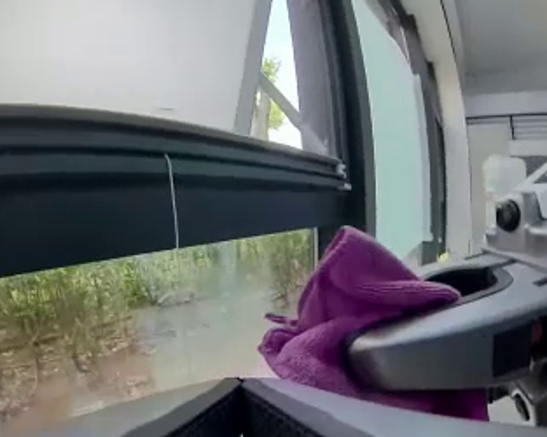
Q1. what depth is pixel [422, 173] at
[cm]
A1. Approx. 189.0cm.

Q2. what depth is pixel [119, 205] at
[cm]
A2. Approx. 20.0cm.

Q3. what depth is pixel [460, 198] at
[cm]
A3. Approx. 246.1cm.

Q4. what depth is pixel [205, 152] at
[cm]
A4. Approx. 26.2cm.

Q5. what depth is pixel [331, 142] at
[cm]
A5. Approx. 52.9cm.

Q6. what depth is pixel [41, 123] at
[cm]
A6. Approx. 14.4cm.

